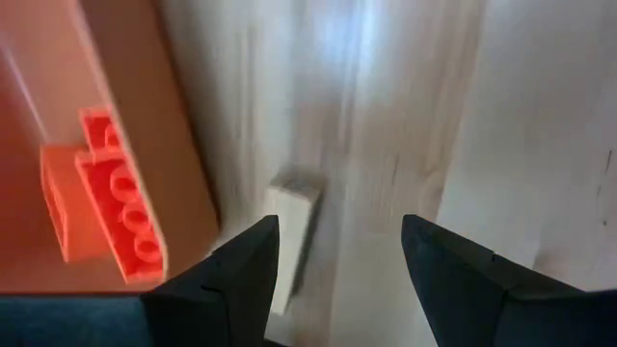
<question>What's the along-axis gap between the gripper tips and the orange block at [71, 234]?
a. 22 mm b. 44 mm</question>
<answer>b</answer>
<question>L/R offset to the orange block at [71, 234] from the tips?
a. 135 mm left b. 135 mm right</question>
<answer>a</answer>
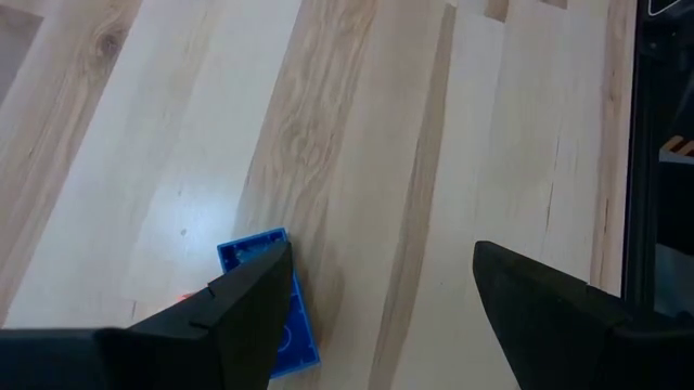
<question>What's the along-axis gap between the gripper tips and the blue block?
a. 12 mm b. 31 mm c. 19 mm</question>
<answer>b</answer>
<question>L/R offset to the blue block from the tips?
a. 34 mm left b. 34 mm right</question>
<answer>a</answer>
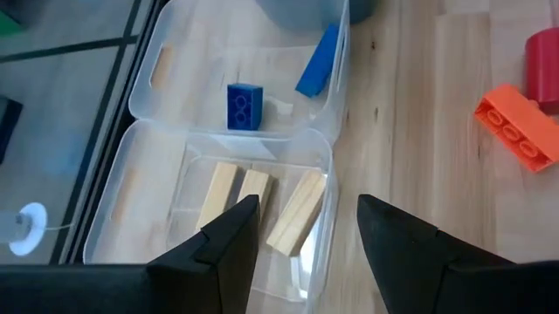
<question>What's the along-axis gap between the gripper tips and the blue block at [245, 95]?
a. 410 mm b. 194 mm</question>
<answer>b</answer>
<question>L/R offset to the blue block at [245, 95] from the tips?
a. 47 mm left b. 47 mm right</question>
<answer>a</answer>
